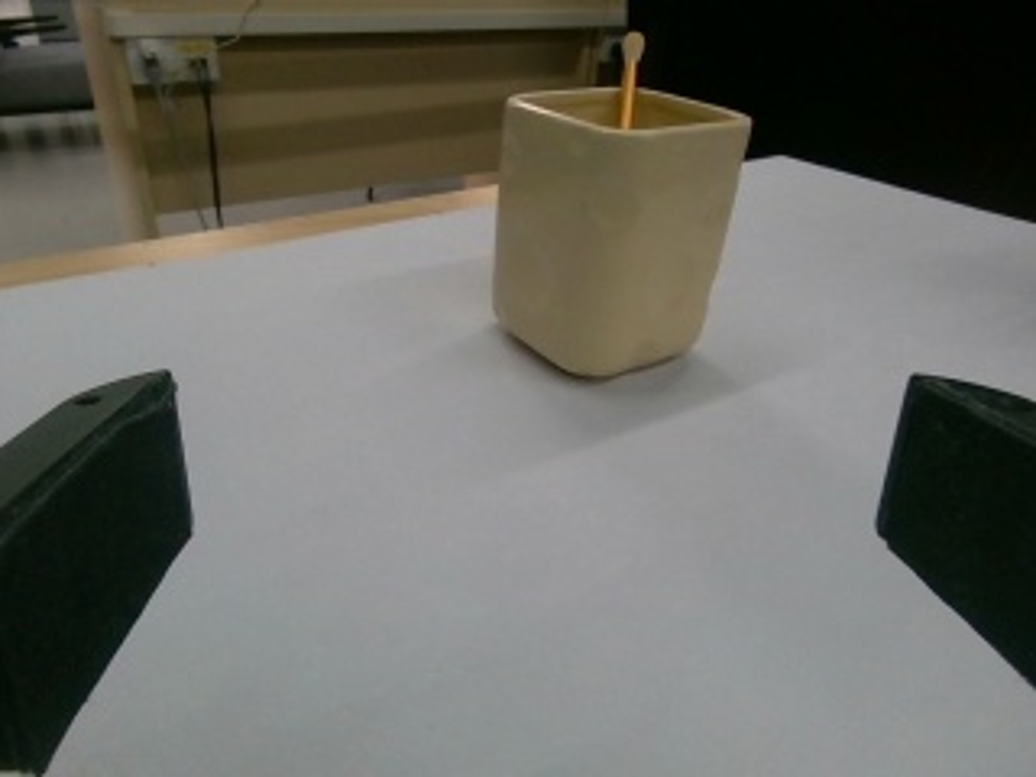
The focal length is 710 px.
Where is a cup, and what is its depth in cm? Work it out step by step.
Pixel: (616, 228)
Edges: (608, 378), (625, 129)
Span in pixels = sqrt((625 - 608)^2 + (378 - 129)^2) = 250 px
Actual span: about 10.8 cm
Depth = focal length * actual span / span in pixels = 710 * 10.8 / 250 = 30.7 cm
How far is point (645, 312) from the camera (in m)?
0.305
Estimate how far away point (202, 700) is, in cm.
18.3
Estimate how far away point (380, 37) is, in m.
1.601
